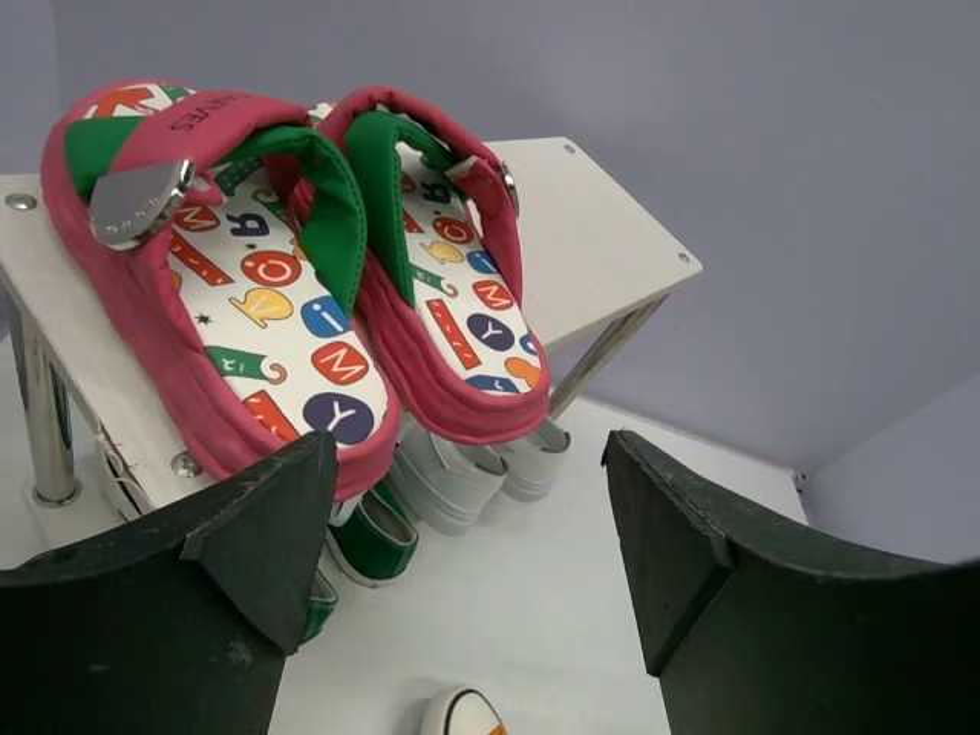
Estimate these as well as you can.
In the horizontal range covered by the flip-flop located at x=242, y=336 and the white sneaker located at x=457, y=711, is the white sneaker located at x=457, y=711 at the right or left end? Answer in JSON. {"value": "right"}
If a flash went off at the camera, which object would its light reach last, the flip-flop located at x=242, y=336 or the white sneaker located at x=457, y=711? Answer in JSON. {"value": "the white sneaker"}
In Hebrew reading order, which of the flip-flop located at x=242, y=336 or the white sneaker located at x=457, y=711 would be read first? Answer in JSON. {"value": "the white sneaker"}
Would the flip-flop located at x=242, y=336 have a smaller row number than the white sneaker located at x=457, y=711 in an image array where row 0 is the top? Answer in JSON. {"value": "yes"}
